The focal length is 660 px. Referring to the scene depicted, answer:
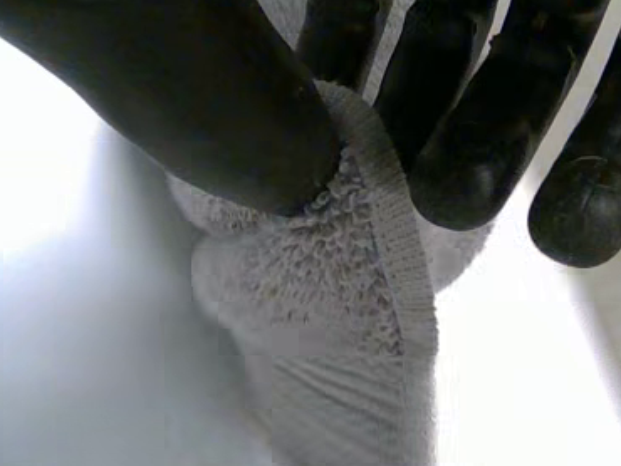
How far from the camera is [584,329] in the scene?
23.59 inches

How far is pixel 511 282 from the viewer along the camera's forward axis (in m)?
0.536

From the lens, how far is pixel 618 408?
57.0 cm

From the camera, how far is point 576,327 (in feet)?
1.920

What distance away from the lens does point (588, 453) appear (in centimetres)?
50.3

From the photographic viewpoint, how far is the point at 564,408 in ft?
1.655

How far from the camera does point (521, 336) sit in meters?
0.507
